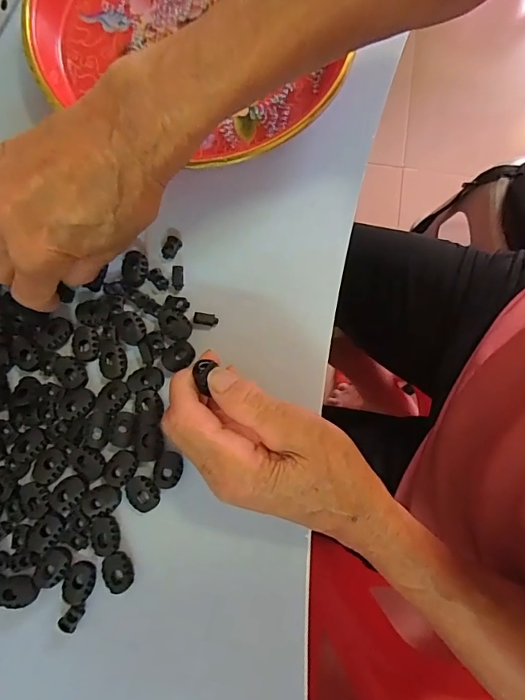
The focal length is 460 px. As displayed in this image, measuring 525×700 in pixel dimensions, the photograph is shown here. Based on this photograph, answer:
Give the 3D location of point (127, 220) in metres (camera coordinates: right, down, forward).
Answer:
(-0.067, -0.065, 0.230)

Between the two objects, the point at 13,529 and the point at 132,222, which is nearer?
the point at 132,222

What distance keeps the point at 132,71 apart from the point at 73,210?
0.068 metres

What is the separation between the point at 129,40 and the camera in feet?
1.076

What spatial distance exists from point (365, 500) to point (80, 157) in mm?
216

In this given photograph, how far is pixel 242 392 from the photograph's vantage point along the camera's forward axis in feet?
0.771

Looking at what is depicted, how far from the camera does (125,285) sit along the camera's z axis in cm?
29.9

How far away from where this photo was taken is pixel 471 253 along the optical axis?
1.546 feet

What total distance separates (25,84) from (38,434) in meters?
0.239

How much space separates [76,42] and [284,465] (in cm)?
32.8

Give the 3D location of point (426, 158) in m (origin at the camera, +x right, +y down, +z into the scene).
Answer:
(0.388, -0.454, 1.090)

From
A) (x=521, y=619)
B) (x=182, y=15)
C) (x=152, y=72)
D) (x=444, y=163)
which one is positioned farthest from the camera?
(x=444, y=163)

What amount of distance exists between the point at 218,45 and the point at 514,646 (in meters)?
0.342

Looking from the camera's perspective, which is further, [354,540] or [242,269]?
[242,269]

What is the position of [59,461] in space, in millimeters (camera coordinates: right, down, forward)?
(-123, 67, 278)

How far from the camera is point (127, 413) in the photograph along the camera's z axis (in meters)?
0.283

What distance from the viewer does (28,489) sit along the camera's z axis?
27.2 cm

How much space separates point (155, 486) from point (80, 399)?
71mm

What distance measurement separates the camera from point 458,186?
44.61 inches

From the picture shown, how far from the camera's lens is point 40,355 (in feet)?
0.944

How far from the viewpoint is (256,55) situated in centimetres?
20.8

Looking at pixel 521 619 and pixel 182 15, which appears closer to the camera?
pixel 521 619

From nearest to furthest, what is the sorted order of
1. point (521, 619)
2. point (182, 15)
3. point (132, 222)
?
point (132, 222), point (521, 619), point (182, 15)
